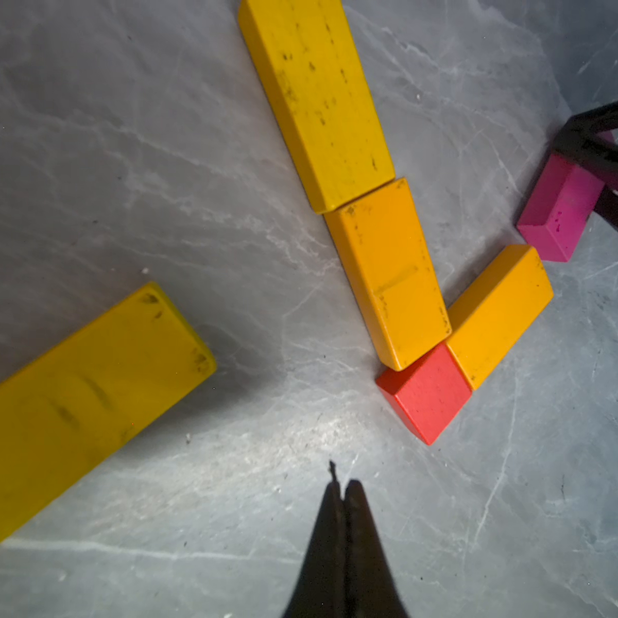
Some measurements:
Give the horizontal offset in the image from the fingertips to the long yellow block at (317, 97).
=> left by 9 mm
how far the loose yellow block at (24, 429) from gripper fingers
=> 82 mm
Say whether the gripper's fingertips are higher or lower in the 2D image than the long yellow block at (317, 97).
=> lower
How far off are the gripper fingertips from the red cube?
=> 56 mm
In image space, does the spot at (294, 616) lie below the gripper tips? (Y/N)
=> Y
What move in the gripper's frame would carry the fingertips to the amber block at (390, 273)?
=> right by 15 mm, up by 41 mm, forward by 53 mm
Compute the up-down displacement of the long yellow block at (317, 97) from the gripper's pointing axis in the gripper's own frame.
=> up by 93 mm
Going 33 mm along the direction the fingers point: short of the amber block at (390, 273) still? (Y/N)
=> Y
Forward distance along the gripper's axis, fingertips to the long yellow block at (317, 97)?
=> 59 mm
